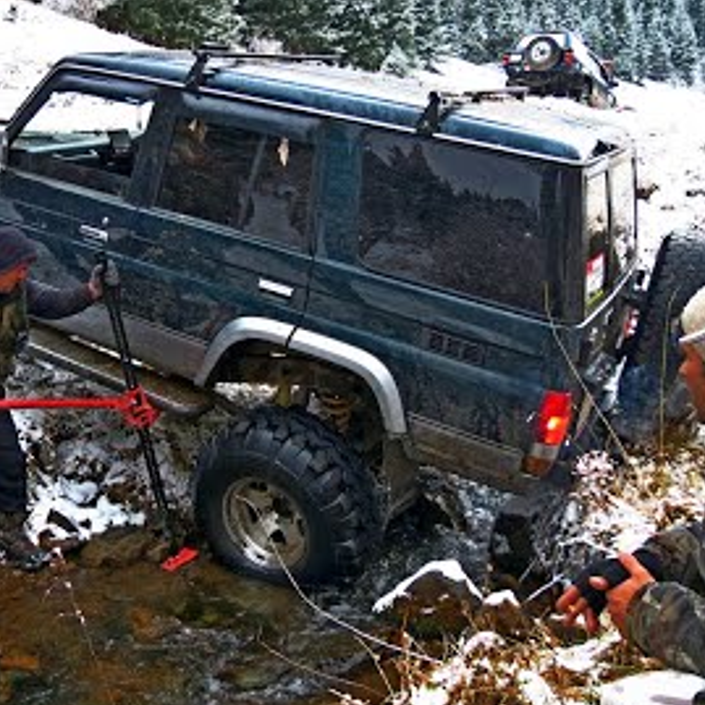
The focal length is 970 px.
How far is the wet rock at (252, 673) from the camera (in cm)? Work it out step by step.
Endpoints: (218, 679), (287, 666)
Real size: about 31.0 cm
Apparent size = sqrt((287 - 218)^2 + (679 - 666)^2) = 70 px
Depth = focal length * real size / apparent size = 970 * 31.0 / 70 = 429.6 cm
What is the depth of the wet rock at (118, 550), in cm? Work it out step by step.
Endpoints: (79, 552), (157, 542)
Real size: about 41.0 cm
Apparent size = sqrt((157 - 79)^2 + (552 - 542)^2) = 79 px
Depth = focal length * real size / apparent size = 970 * 41.0 / 79 = 503.4 cm
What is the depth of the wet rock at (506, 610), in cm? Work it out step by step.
Endpoints: (479, 617), (531, 617)
Real size: about 20.8 cm
Apparent size = 531 - 479 = 52 px
Depth = focal length * real size / apparent size = 970 * 20.8 / 52 = 388.0 cm
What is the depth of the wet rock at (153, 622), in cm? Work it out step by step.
Endpoints: (130, 624), (177, 624)
Real size: about 22.4 cm
Apparent size = 177 - 130 = 47 px
Depth = focal length * real size / apparent size = 970 * 22.4 / 47 = 462.3 cm
